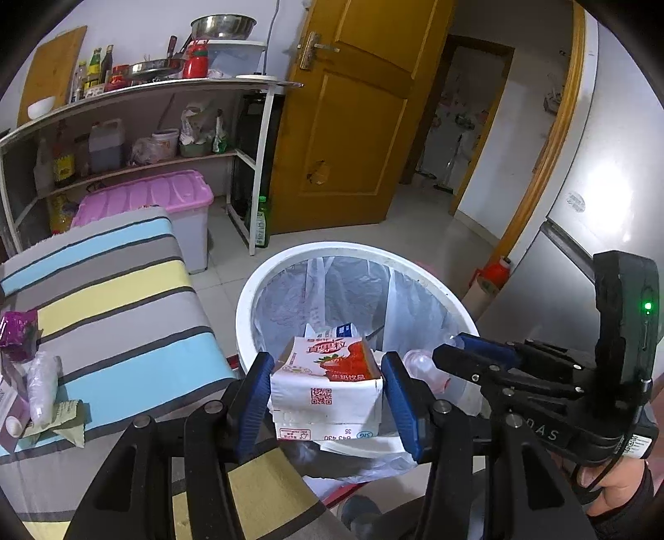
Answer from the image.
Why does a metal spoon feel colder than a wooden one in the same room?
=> Metal conducts heat away from your hand faster than wood does, so it feels colder even at the same temperature.
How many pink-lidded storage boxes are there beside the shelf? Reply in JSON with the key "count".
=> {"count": 1}
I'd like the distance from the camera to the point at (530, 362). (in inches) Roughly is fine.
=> 5
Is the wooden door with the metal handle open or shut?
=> Open
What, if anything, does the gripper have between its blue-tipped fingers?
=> It has a small white and red carton with a strawberry picture on it.
